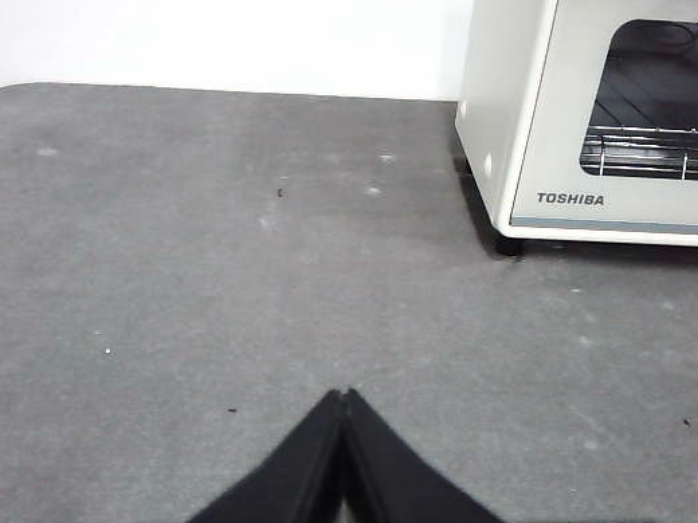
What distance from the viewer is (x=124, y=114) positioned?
2.034ft

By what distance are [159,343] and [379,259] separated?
156mm

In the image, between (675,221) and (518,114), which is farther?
(675,221)

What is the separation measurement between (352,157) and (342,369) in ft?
0.945

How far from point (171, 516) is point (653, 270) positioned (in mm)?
341

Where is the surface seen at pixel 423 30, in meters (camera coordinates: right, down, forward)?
(0.081, -0.252, 0.680)

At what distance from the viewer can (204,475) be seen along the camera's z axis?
25.0 cm

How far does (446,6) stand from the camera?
66.7 centimetres

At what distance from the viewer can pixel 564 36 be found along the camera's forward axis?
0.333 m

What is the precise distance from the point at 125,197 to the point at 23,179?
0.090 metres

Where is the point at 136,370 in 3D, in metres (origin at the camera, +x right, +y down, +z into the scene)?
(-0.106, 0.055, 0.301)

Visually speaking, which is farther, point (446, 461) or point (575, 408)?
point (575, 408)

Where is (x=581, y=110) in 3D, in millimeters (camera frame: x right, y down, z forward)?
(132, -86, 353)

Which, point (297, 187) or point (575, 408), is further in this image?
point (297, 187)

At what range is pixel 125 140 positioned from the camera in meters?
0.562

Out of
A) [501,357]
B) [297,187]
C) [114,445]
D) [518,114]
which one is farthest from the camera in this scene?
[297,187]

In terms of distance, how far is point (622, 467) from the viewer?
0.266m

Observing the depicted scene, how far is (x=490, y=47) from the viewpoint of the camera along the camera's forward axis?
0.443m

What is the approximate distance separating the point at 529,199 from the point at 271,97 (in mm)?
402

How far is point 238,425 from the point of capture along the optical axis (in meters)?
0.274

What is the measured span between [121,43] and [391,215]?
41.0cm

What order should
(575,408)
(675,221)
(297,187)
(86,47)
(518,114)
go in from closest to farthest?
(575,408), (518,114), (675,221), (297,187), (86,47)

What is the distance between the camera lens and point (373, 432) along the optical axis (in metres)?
0.107
